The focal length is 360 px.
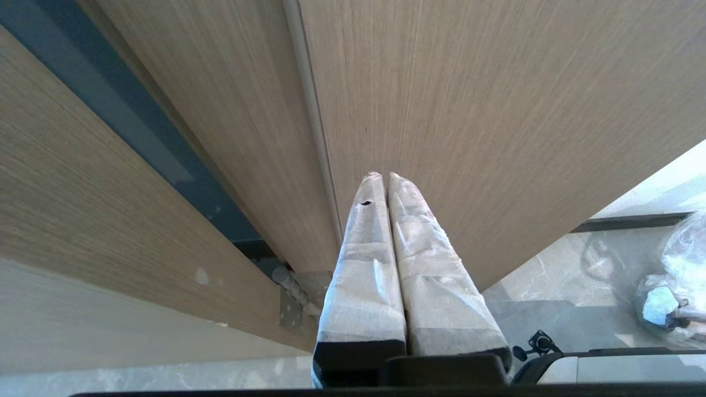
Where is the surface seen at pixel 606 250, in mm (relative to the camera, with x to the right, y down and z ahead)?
(521, 96, 732)

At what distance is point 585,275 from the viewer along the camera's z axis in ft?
2.333

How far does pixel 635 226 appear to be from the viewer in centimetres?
75.3

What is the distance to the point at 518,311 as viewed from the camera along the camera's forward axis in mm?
687

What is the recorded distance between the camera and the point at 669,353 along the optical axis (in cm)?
43.0

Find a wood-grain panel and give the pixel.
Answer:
[496, 110]

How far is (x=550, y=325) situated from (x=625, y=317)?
0.475ft

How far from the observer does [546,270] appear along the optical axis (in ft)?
2.359

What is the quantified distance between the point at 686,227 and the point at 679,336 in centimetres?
19.9

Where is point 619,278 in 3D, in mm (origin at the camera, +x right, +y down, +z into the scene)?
(530, 148, 708)

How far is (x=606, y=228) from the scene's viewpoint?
752 mm

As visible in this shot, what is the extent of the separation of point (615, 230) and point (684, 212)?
0.501 ft

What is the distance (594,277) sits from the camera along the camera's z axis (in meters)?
0.711

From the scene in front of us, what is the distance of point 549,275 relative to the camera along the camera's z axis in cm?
71.5
